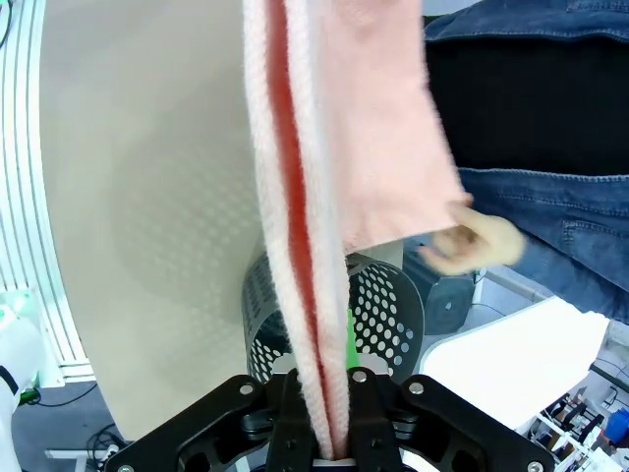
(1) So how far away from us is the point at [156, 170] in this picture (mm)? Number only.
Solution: 476
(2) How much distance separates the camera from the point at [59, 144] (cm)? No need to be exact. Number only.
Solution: 41
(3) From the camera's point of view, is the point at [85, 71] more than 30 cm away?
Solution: Yes
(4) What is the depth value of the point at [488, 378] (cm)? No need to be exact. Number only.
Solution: 91
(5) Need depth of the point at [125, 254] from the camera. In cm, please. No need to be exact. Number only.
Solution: 49
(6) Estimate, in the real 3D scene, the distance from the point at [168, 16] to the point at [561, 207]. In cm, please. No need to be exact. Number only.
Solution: 59
